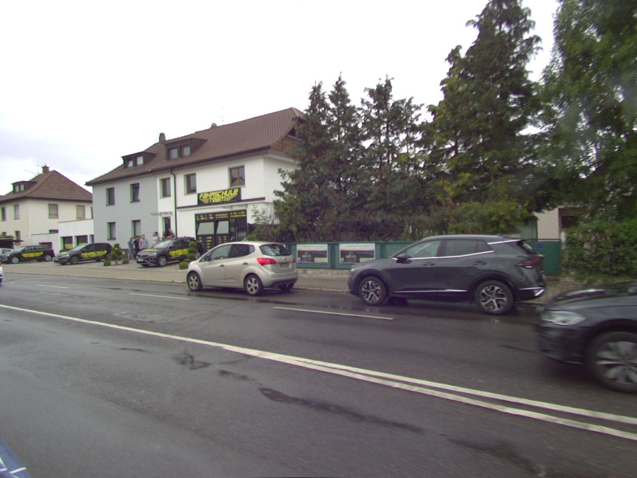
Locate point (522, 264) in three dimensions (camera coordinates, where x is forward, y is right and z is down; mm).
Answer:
(8024, 4016, 493)

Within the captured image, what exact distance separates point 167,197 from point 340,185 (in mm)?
17694

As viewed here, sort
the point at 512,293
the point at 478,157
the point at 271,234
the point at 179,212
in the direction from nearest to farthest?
the point at 512,293 → the point at 478,157 → the point at 271,234 → the point at 179,212

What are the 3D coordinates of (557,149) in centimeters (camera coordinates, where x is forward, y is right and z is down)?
(1103, 644, -234)

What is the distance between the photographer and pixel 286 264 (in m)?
12.0

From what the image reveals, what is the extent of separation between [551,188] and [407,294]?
792 centimetres

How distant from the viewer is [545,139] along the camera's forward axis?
1152 cm

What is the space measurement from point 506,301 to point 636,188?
5.17m

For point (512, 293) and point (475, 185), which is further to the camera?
point (475, 185)

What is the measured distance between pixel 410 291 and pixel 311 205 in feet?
23.5

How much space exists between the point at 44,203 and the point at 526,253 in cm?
4881

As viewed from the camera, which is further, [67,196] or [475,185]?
[67,196]

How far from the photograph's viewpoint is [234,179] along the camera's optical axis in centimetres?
2576

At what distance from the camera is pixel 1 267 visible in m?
15.7

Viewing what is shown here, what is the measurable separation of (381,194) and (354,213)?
1.44 meters

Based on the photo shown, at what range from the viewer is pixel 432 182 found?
14805 millimetres

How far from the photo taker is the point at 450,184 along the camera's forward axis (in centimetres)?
1336

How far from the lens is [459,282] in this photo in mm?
8592

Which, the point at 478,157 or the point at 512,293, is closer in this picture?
the point at 512,293

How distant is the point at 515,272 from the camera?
800cm

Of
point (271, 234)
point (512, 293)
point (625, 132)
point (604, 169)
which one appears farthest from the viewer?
point (271, 234)

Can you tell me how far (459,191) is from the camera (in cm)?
1334

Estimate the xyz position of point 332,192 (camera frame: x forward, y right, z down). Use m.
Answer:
(15.51, 0.54, -1.77)
